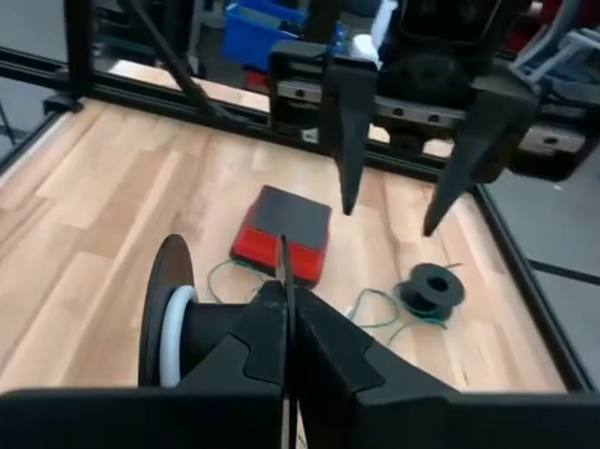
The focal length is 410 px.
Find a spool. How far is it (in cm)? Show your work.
Location: (432, 291)
Edge pixels: (414, 313), (449, 271)
Apparent size = sqrt((449 - 414)^2 + (313 - 271)^2) = 55 px
Real size: about 6.9 cm
Depth = focal length * real size / apparent size = 410 * 6.9 / 55 = 51.4 cm
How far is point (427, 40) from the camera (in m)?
0.228
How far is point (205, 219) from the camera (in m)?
0.550
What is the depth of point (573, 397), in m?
0.036
